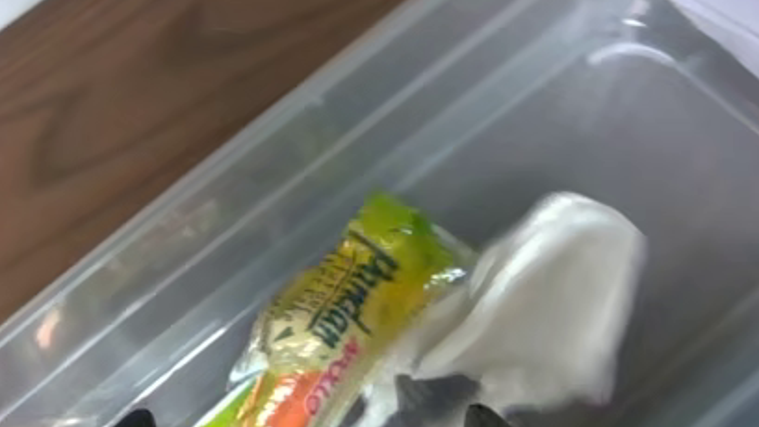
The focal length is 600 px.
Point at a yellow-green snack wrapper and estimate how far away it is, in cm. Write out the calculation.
Location: (344, 309)
Endpoints: (252, 332), (354, 400)
Size in pixels = √((354 - 252)² + (400 - 332)²) = 123 px
Physical size ≈ 4.5 cm
Distance from the camera = focal length × physical size / size in pixels = 600 × 4.5 / 123 = 22.0 cm
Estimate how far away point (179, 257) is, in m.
0.198
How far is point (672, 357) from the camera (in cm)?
21.7
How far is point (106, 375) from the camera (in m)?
0.238
